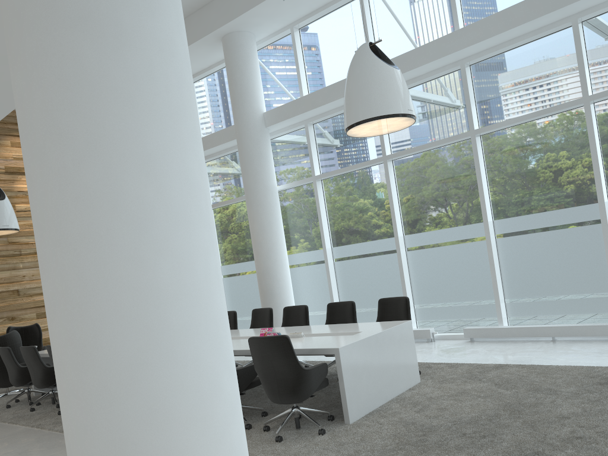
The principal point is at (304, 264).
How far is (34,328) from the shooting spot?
1207cm

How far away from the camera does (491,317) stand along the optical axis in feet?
27.1

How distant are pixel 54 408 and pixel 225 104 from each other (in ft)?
23.3

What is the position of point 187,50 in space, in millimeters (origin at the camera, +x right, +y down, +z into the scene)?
(-453, -832, 2045)

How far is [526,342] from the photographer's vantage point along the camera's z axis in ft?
24.6

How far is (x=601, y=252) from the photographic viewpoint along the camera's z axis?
7119 millimetres

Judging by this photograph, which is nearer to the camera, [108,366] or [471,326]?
[108,366]

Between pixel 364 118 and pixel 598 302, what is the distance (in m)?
4.15

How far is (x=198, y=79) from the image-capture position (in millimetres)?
12001

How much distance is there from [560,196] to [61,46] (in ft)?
23.6

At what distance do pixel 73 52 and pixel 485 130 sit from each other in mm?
7164

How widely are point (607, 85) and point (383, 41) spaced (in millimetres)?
3685

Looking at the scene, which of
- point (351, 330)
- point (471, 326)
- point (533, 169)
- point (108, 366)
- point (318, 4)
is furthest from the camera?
point (318, 4)

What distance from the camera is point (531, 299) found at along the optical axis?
782 cm

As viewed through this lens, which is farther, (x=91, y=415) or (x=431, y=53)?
(x=431, y=53)

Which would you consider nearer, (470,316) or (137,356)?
(137,356)

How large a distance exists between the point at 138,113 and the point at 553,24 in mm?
7141

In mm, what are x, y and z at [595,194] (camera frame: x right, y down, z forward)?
(3935, -944, 7100)

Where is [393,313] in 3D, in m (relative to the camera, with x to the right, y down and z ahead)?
(1.15, 0.64, 6.78)

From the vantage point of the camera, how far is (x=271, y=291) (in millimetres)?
10069

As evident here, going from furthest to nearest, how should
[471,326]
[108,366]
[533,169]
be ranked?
1. [471,326]
2. [533,169]
3. [108,366]

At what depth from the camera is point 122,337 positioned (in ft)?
5.66

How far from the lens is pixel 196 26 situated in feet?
33.4
